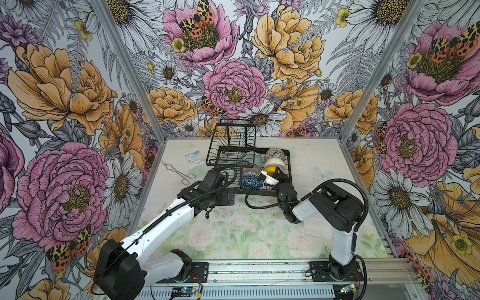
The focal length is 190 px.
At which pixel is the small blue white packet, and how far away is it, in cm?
(193, 159), 112.0 cm
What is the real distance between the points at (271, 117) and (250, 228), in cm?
65.0
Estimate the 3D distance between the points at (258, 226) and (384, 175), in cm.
65.9
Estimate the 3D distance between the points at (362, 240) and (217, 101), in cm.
98.4
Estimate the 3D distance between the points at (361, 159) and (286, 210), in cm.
63.8
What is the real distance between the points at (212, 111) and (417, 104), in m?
0.950
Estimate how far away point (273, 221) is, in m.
0.893
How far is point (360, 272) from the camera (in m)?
0.750
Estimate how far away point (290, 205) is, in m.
0.767
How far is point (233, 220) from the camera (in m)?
0.895
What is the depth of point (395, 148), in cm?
85.0
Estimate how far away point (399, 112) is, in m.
0.834
